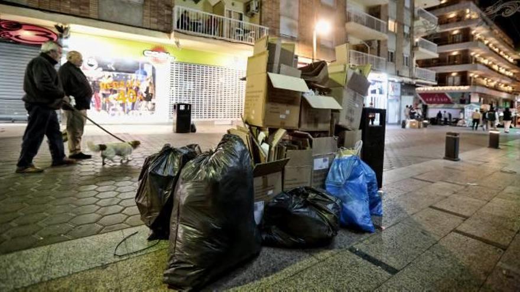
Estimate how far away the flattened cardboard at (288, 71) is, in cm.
305.1
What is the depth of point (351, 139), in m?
3.391
